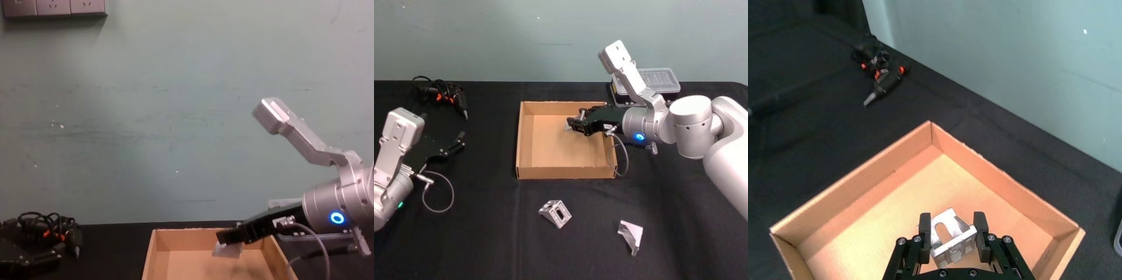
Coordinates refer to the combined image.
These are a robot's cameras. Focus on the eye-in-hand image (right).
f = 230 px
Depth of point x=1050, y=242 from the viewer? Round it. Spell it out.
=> nine inches
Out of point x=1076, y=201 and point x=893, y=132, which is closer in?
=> point x=1076, y=201
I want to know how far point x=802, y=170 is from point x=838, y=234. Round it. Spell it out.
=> four inches
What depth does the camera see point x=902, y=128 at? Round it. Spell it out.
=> fourteen inches
